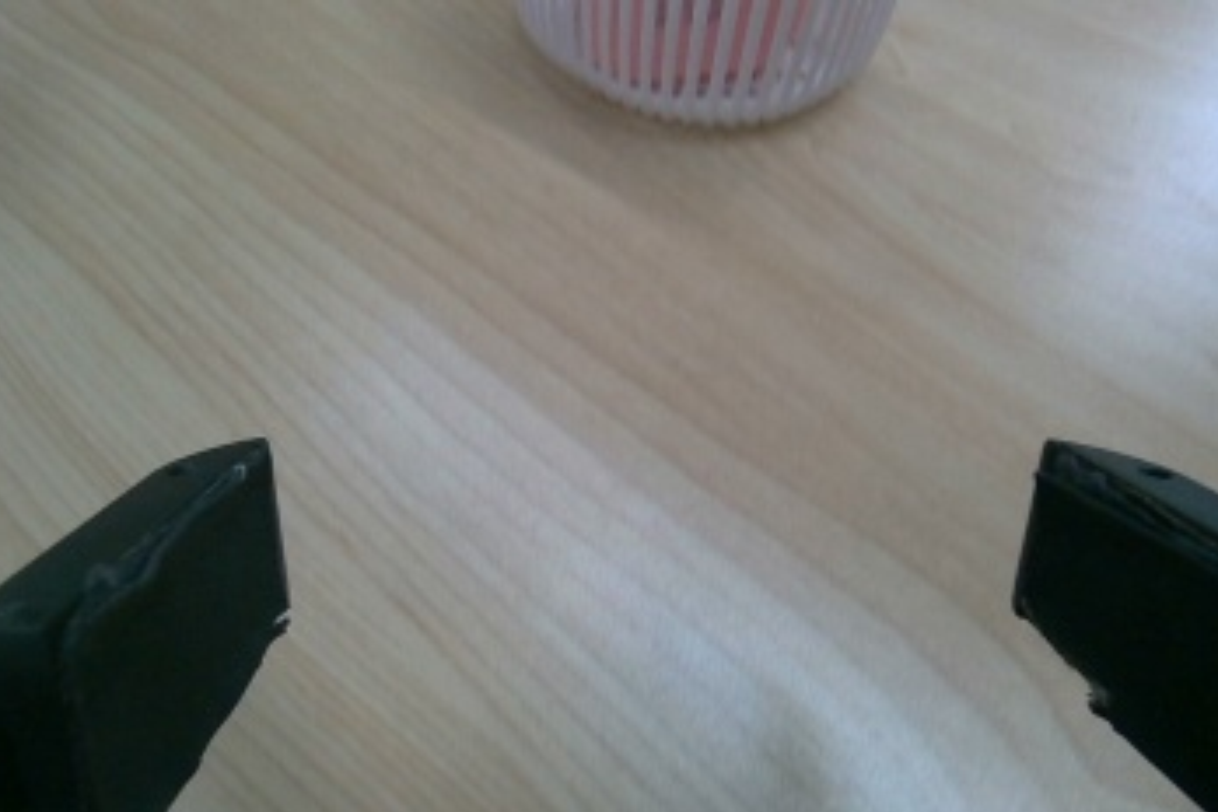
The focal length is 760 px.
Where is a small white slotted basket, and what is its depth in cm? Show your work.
Position in the image: (712, 61)
Edge pixels: (561, 63), (866, 63)
Span in the image = 866 - 561 = 305 px
Physical span ≈ 9.1 cm
Distance from the camera = focal length * physical span / span in the image = 760 * 9.1 / 305 = 22.7 cm
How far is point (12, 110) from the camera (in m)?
0.252
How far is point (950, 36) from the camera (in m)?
0.257
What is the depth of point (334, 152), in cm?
23.6
